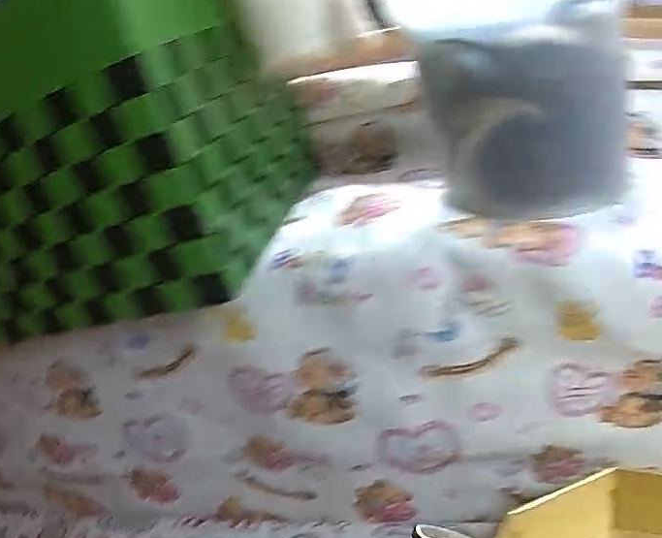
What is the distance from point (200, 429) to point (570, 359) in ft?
0.561

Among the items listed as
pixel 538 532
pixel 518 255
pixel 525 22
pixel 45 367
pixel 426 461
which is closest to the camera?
pixel 525 22

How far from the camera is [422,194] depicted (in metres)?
0.248

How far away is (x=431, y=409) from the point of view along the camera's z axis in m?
0.235

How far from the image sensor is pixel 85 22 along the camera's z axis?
0.164 metres

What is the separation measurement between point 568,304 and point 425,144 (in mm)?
128

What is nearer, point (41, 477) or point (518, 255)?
point (518, 255)

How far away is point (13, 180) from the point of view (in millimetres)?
197

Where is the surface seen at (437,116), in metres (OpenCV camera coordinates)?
(0.038, -0.057, 0.213)

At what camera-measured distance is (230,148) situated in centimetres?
21.7

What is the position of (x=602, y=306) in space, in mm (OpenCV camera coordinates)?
(94, 10, 193)

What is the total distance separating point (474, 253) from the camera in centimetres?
20.2

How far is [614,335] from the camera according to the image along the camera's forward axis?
19.8cm

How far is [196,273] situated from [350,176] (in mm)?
117

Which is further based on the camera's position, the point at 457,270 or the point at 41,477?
the point at 41,477

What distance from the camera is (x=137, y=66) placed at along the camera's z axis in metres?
0.169

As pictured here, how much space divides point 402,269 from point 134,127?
10.4 cm
